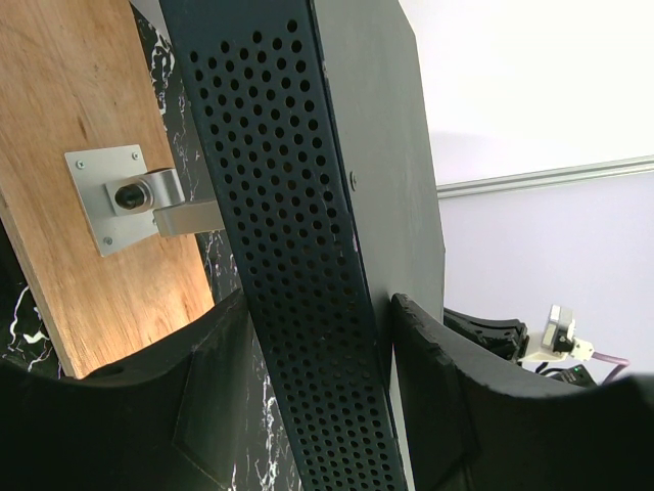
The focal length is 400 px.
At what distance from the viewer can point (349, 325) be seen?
127mm

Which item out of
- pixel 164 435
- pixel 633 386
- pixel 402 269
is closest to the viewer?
pixel 633 386

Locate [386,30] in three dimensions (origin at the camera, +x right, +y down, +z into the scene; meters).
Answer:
(0.033, -0.123, 0.223)

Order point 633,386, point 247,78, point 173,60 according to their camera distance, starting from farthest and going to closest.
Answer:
point 173,60 > point 247,78 > point 633,386

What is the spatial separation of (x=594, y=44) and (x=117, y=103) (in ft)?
2.751

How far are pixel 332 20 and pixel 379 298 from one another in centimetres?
8.7

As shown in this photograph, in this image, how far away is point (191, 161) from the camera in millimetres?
563

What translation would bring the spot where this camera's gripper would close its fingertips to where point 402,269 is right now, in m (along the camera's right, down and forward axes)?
(0.036, -0.010, 0.036)

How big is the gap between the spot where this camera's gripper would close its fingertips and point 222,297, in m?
0.482

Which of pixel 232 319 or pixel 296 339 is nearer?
pixel 232 319

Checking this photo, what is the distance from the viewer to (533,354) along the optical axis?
1.540ft

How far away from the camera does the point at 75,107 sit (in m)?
0.371

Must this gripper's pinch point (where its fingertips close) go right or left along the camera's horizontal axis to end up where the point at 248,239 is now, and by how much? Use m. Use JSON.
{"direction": "left", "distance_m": 0.024}

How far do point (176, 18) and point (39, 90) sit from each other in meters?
0.319

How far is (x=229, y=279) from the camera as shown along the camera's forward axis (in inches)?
24.60

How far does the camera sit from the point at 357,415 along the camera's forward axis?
0.140 metres

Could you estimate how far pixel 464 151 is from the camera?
935mm

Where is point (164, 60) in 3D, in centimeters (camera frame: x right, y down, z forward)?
(-21.8, -24.9, 52.3)

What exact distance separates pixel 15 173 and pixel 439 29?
78.9cm

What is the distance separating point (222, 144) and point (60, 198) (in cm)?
30.7

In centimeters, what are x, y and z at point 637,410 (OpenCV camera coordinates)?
(2.9, 1.5, 3.7)

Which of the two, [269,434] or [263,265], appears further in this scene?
[269,434]

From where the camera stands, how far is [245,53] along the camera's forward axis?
4.24 inches

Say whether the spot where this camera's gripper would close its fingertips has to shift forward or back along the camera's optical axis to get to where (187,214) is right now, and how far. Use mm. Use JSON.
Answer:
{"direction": "forward", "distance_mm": 228}

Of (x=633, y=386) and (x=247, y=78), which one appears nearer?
(x=633, y=386)

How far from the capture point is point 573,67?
30.69 inches

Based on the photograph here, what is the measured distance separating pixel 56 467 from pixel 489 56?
944 millimetres
